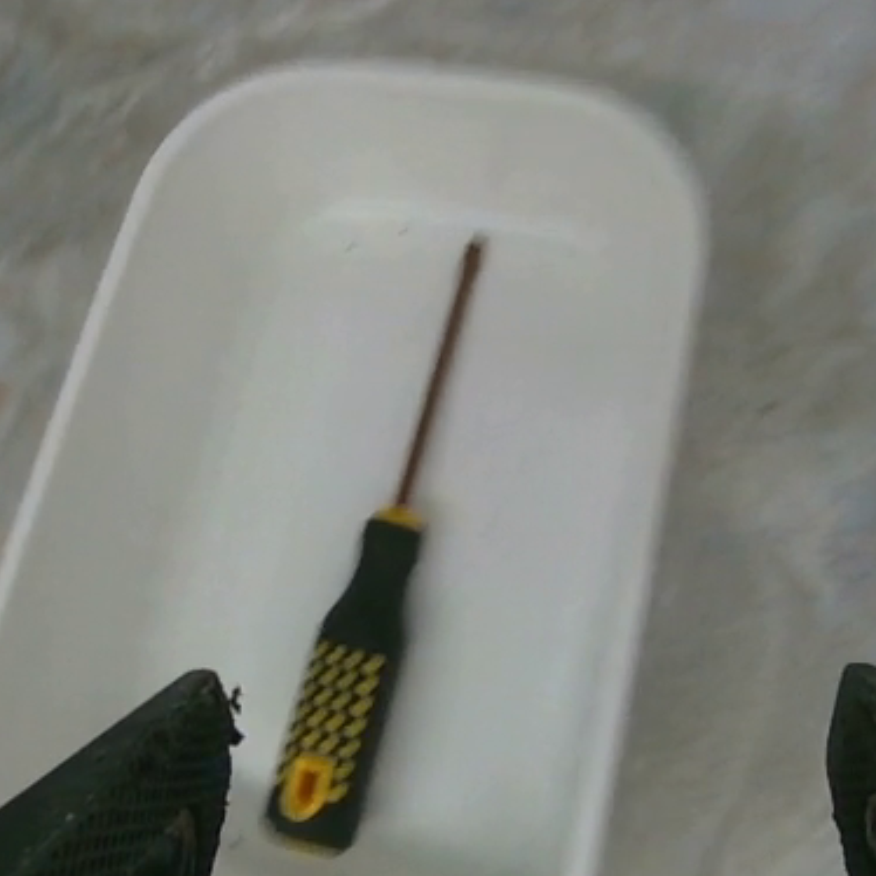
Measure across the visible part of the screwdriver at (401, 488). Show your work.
Real span ≈ 18.8 cm
Endpoints: (304, 845), (468, 244)
Apparent span = sqrt((468 - 304)^2 + (845 - 244)^2) = 623 px
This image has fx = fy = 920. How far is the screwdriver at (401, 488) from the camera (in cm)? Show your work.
Distance from the camera = focal length * real span / apparent span = 920 * 18.8 / 623 = 27.8 cm
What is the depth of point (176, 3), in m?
0.37
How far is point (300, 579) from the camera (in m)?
0.29
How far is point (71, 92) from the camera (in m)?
0.37
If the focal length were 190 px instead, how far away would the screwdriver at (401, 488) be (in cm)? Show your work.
Distance from the camera = focal length * real span / apparent span = 190 * 18.8 / 623 = 5.7 cm
